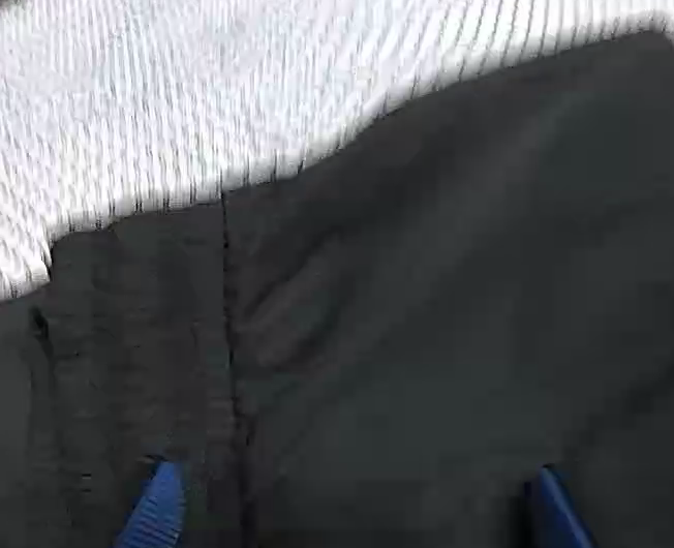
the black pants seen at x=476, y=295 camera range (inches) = 7.0
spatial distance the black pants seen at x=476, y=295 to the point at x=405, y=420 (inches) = 1.8
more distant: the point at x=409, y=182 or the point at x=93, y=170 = point at x=93, y=170
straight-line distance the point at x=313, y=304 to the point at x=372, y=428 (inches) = 1.5
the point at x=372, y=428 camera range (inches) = 5.9
